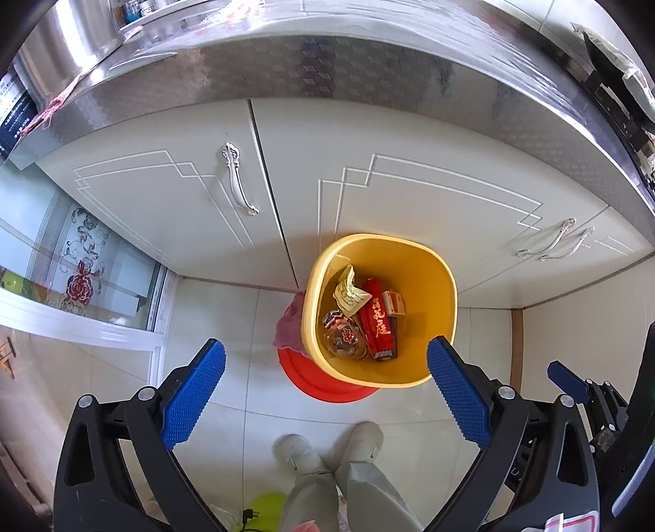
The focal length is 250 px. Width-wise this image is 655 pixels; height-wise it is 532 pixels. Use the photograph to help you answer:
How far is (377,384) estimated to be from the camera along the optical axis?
0.326m

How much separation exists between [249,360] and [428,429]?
0.679m

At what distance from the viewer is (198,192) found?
285 mm

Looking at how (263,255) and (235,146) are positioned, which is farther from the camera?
(263,255)

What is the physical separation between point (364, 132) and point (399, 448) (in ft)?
3.053

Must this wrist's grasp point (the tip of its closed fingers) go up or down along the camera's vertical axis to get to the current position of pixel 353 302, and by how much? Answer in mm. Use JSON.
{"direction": "down", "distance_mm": 31}

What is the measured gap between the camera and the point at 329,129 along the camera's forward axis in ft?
0.588

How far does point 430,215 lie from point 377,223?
7.2 centimetres

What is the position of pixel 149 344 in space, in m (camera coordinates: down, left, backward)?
(0.264, 0.608, -0.683)

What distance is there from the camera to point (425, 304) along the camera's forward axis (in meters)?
0.443

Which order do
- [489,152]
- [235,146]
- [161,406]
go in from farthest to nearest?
1. [235,146]
2. [489,152]
3. [161,406]

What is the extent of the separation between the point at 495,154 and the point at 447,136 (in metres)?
0.050

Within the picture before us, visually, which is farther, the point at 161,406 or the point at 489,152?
the point at 489,152

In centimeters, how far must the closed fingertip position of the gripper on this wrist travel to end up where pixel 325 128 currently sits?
15.3

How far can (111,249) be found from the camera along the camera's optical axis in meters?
0.506

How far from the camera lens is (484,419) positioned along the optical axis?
5.7cm

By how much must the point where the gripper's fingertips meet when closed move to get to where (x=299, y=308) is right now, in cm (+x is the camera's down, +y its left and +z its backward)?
(5.7, 6.0, -43.8)

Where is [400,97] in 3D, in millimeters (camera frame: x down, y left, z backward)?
(-103, -45, -121)

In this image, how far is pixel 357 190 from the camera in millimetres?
260

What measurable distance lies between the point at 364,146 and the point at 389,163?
32 mm

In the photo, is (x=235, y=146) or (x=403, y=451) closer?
(x=235, y=146)

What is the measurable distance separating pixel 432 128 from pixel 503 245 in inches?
10.44

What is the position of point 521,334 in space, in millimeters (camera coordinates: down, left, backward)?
(263, -772, -748)

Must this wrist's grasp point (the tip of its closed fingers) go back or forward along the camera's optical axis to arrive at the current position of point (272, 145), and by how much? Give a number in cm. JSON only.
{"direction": "forward", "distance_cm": 7.1}

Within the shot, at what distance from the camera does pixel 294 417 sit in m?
0.717

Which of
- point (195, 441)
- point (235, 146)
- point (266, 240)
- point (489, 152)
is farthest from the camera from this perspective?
point (195, 441)

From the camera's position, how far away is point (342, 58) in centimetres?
10.1
